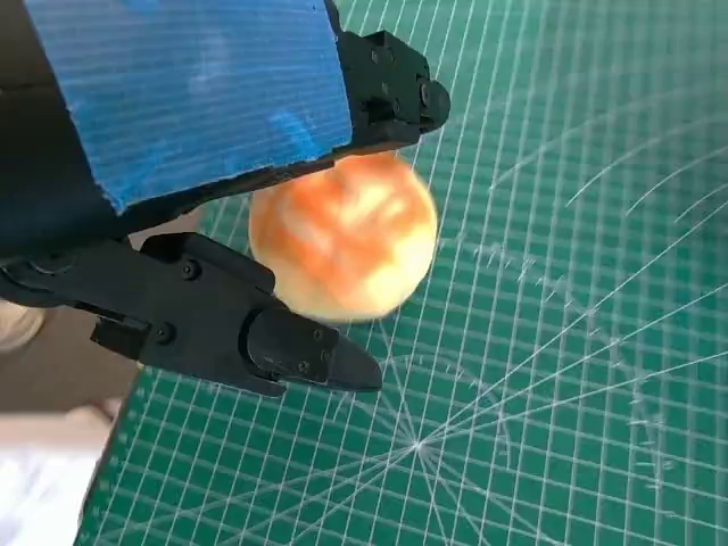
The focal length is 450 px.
Question: Are the camera and the spot at pixel column 400, row 431 separated by more than 30 centimeters?
Answer: No

Question: In this image, which is closer: the spot at pixel column 497, row 247 or the spot at pixel column 462, row 22?
Answer: The spot at pixel column 497, row 247

Question: Along the viewing direction, how far away is the spot at pixel column 388, row 488?
Answer: 17.1 centimeters

Question: Length of the straight line joining the spot at pixel column 486, row 518 and the spot at pixel column 388, row 488?
Answer: 3.7 centimeters

